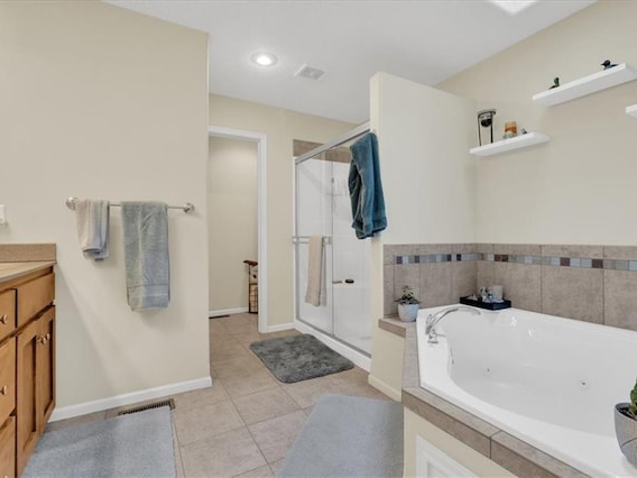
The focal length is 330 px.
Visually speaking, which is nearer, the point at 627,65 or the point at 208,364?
the point at 627,65

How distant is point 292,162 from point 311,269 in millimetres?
1211

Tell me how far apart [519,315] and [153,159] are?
2558 mm

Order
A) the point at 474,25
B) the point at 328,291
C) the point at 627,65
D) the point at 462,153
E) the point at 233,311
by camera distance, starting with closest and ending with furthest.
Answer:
the point at 627,65 < the point at 474,25 < the point at 462,153 < the point at 328,291 < the point at 233,311

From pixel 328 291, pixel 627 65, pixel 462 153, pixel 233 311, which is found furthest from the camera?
pixel 233 311

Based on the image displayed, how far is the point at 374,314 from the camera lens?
2.29 m

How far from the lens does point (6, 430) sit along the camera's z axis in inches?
45.5

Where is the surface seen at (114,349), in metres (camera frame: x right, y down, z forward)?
(-1.23, 0.67, 1.98)

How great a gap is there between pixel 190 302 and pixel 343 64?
219cm

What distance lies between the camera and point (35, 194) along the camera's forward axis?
5.93 ft

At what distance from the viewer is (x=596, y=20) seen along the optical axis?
1.91 metres

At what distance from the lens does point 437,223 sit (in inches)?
95.9

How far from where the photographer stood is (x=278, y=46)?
239 cm

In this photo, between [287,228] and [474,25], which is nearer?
[474,25]

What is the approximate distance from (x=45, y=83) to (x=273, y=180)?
196 cm

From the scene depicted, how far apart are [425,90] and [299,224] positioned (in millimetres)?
1831

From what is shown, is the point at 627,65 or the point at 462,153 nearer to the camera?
the point at 627,65

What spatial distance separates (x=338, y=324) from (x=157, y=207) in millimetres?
1869

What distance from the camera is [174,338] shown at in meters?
2.14

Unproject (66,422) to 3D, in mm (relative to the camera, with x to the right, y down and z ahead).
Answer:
(-1403, 1023, 1824)

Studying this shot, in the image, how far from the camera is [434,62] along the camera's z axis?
262cm

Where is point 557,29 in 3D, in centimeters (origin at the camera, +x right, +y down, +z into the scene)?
(155, -135, 209)

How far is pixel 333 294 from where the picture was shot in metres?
3.16
